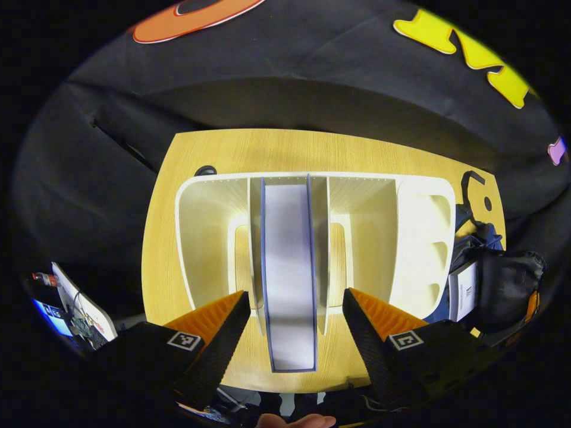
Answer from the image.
Q: is the spot at pixel [278, 130] further away than 800 millimetres from cam
A: Yes
B: No
A: B
Q: What is the Euclidean distance between the spot at pixel [273, 219] and the spot at pixel [157, 219]?
A: 363 millimetres
B: 785 millimetres
A: A
Q: Could you estimate how much farther the spot at pixel [216, 139] is from the camera than the spot at pixel [413, 114]?
A: 144 millimetres
B: 246 millimetres
C: 418 millimetres
D: 713 millimetres
A: A
Q: Let me check the distance from the spot at pixel [216, 139] to the spot at pixel [168, 140].
A: 125 millimetres
B: 214 millimetres
A: B
Q: Determine whether the spot at pixel [157, 219] is positioned at a distance of less than 170 millimetres from the camera.
A: No
B: Yes
A: A
Q: Straight-line distance, the spot at pixel [413, 114] to the spot at pixel [278, 130]?
A: 446 millimetres
B: 214 millimetres
C: 149 millimetres
D: 309 millimetres
A: D
Q: Let me know how far beyond the spot at pixel [273, 219] the spot at pixel [205, 139] sits along the viewing direction.
A: 562 millimetres
B: 284 millimetres
C: 144 millimetres
A: B
